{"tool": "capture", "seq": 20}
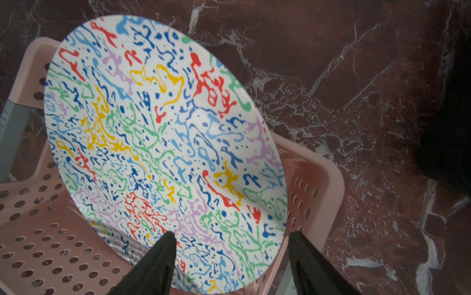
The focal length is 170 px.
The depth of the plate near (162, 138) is 14 cm.
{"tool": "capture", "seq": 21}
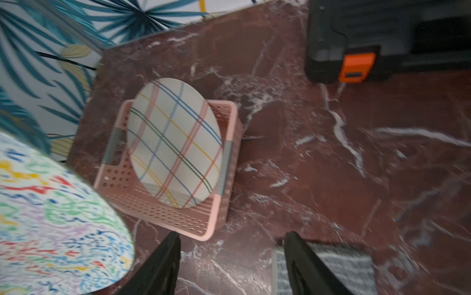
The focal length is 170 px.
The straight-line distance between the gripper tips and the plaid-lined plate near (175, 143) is 28 cm.
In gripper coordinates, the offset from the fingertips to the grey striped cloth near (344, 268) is 15 cm to the right, 15 cm down and 7 cm forward.
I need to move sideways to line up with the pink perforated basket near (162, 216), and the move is 13 cm to the left.
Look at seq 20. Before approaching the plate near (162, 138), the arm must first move 6 cm to the left and 3 cm up.
